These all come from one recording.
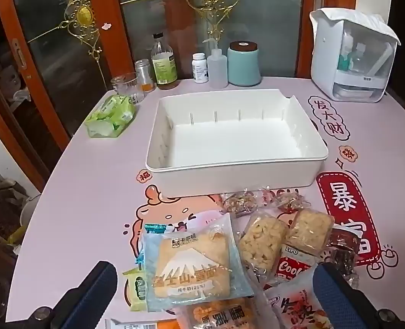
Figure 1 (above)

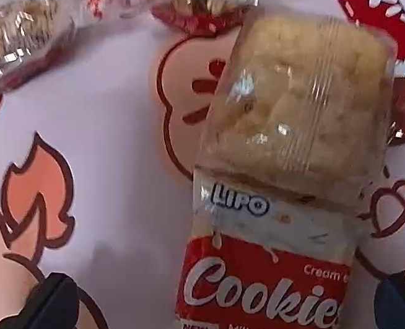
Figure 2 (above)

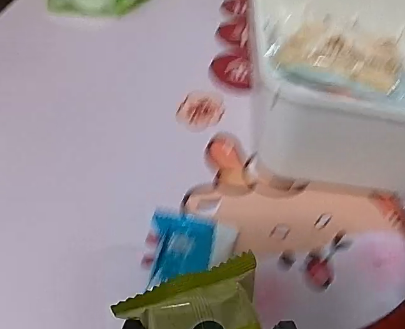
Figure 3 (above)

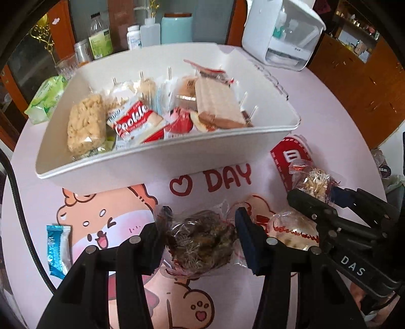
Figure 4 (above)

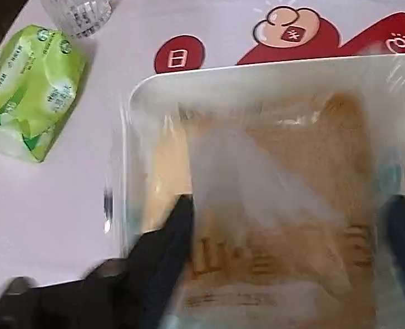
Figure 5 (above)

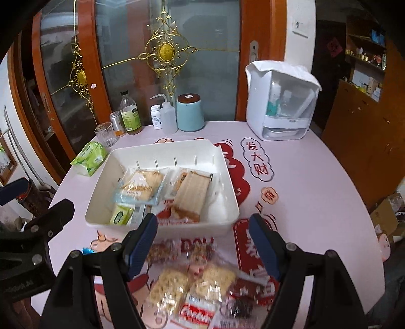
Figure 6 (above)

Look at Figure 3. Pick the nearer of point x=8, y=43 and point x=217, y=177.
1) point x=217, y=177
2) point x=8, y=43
1
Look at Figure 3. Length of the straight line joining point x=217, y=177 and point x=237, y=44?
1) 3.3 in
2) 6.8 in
2
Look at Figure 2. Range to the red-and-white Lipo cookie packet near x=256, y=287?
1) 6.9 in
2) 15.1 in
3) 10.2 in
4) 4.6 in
4
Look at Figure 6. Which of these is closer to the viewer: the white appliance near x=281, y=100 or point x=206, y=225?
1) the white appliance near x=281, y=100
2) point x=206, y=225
2
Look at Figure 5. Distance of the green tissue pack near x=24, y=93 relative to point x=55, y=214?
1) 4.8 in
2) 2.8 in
1
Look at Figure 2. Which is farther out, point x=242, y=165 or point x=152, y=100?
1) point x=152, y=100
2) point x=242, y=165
1
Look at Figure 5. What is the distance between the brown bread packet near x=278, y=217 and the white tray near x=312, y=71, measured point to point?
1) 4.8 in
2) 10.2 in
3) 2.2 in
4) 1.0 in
1
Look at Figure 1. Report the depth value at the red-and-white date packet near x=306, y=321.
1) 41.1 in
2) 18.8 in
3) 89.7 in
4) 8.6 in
4
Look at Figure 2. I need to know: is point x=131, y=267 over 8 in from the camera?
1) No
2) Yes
1
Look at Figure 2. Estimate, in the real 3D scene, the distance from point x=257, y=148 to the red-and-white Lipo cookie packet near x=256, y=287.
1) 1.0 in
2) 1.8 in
2
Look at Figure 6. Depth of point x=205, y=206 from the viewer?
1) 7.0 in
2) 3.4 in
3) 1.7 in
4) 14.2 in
4
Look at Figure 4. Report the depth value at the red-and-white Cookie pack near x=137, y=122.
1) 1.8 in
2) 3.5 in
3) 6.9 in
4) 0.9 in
3
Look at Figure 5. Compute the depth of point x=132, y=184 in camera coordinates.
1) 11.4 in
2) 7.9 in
2
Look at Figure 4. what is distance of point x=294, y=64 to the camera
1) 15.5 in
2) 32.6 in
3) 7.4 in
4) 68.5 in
1
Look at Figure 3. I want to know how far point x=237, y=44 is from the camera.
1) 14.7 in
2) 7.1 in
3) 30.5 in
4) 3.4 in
1
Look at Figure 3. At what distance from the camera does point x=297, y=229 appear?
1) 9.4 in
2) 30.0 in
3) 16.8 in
1
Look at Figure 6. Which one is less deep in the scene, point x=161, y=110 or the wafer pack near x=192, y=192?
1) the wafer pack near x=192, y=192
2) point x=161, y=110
1
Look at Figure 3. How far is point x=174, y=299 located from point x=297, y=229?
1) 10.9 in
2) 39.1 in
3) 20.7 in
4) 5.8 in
4
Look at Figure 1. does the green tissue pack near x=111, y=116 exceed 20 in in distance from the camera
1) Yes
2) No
1
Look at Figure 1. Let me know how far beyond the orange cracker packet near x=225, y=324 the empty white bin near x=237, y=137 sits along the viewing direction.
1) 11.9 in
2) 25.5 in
1
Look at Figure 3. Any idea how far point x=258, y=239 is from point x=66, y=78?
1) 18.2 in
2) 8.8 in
2
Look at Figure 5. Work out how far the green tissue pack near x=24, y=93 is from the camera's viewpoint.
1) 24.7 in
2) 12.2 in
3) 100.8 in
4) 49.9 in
2
